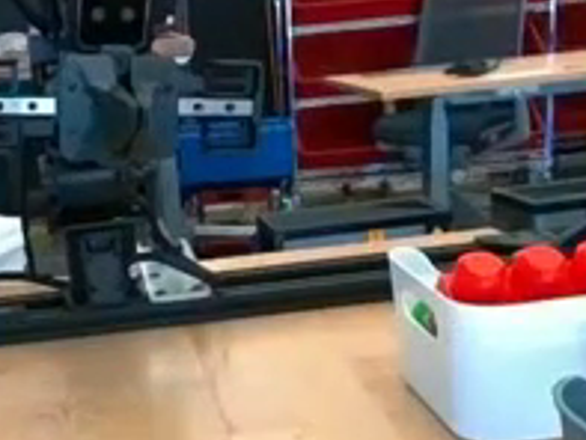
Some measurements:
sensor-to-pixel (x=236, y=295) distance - 76.2 cm
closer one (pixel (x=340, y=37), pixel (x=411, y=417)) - Pixel (x=411, y=417)
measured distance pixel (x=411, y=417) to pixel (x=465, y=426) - 4.6 cm
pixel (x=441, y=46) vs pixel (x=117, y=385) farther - Pixel (x=441, y=46)
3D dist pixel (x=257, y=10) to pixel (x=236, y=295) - 318.5 cm
